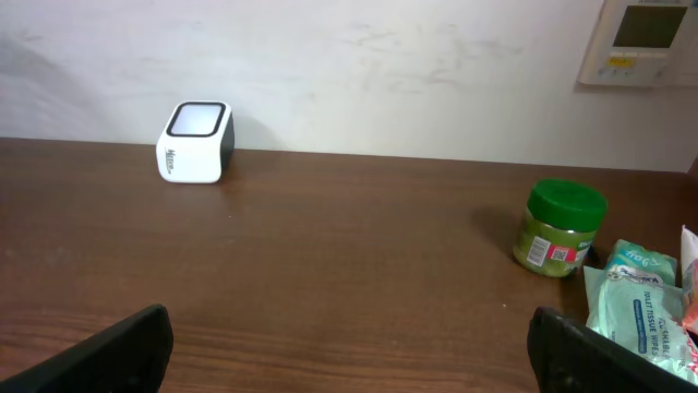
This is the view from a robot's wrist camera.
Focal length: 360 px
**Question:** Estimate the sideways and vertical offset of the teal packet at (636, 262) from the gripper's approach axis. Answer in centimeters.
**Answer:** right: 28.7; down: 13.4

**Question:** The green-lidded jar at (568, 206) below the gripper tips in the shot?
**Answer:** no

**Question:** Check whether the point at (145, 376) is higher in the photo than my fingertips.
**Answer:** no

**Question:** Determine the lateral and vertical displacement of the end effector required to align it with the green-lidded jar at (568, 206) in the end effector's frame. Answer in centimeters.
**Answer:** right: 20.9; down: 7.7

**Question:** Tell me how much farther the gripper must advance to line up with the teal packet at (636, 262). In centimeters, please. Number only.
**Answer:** 21.9

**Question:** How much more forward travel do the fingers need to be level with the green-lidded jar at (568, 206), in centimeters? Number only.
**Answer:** 22.7

